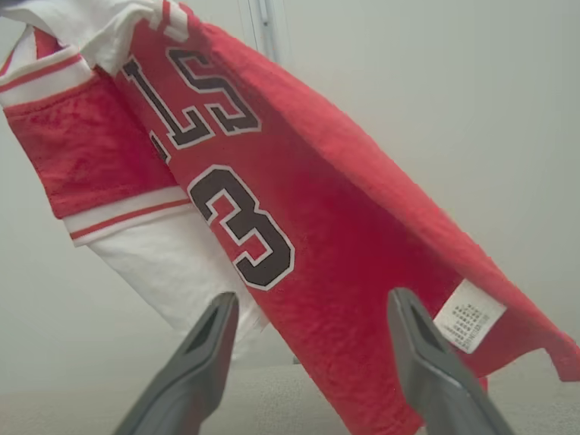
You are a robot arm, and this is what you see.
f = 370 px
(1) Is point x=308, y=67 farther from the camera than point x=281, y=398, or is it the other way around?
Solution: point x=308, y=67
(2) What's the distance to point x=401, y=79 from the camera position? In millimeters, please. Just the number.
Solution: 632
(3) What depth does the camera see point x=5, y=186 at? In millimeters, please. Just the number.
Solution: 720
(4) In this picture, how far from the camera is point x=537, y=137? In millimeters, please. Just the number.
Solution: 607
